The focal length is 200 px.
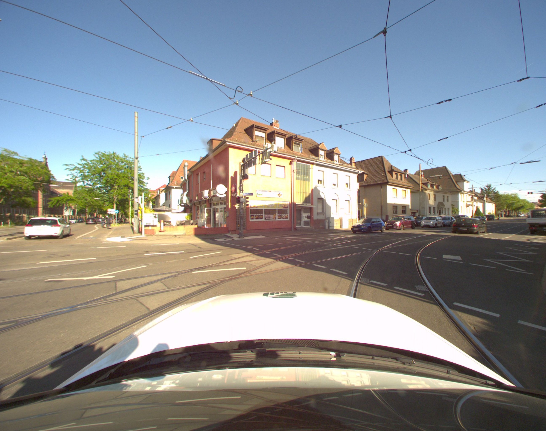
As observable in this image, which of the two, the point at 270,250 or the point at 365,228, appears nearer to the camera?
the point at 270,250

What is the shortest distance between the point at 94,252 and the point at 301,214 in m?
16.8

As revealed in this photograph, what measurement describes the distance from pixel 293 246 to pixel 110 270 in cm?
709

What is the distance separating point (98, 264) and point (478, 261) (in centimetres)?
1253

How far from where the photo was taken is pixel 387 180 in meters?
32.7

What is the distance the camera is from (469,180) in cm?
6162

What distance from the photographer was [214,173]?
65.2 feet

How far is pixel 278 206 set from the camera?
20.0 m

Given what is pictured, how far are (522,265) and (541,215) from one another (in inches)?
829

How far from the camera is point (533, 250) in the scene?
29.8ft

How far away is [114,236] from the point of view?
1837 cm

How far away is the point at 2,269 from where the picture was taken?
637cm

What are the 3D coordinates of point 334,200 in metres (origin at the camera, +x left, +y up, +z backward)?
(-7.22, 1.64, -25.51)

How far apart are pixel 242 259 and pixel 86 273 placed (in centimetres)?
438

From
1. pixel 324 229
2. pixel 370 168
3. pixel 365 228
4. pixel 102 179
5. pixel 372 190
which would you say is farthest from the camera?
pixel 102 179

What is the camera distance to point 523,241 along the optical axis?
1215 centimetres

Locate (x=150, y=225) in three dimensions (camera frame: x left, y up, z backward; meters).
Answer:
(11.18, -0.96, -18.12)

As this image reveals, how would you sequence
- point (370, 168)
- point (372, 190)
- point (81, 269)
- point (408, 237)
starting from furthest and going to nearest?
point (370, 168)
point (372, 190)
point (408, 237)
point (81, 269)

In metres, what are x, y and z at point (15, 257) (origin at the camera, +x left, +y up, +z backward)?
(10.68, -1.75, -8.36)

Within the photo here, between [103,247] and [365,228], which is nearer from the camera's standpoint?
[103,247]

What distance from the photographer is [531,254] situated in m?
8.20

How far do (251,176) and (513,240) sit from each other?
18618 mm

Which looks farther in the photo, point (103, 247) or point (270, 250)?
point (103, 247)
